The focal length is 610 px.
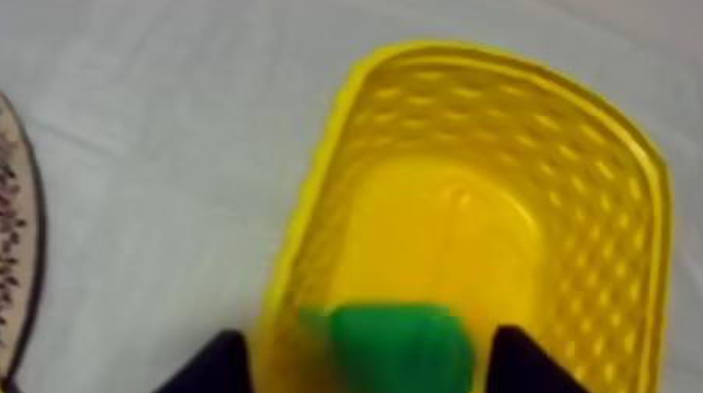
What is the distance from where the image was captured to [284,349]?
250mm

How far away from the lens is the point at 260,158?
366 mm

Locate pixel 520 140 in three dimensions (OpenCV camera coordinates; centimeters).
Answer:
(9.7, -3.3, 34.2)

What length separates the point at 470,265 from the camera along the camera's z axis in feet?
1.186

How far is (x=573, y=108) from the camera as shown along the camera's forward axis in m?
0.305

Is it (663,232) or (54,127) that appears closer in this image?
(663,232)

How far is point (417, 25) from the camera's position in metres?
0.420

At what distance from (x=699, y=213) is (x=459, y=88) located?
22.7 cm

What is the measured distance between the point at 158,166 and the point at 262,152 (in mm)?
64

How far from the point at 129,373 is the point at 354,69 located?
201mm

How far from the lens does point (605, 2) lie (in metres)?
0.434

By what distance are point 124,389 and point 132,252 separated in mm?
78

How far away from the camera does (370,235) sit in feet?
1.174

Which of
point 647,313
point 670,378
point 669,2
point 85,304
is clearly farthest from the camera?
point 669,2

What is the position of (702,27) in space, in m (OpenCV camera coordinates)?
(0.281, -0.140, 0.419)

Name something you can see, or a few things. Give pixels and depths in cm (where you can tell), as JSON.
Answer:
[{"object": "green pear", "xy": [401, 362]}, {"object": "yellow basket", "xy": [475, 61], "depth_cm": 29.8}]

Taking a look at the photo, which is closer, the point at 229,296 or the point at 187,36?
the point at 229,296

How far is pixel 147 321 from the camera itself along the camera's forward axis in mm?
321
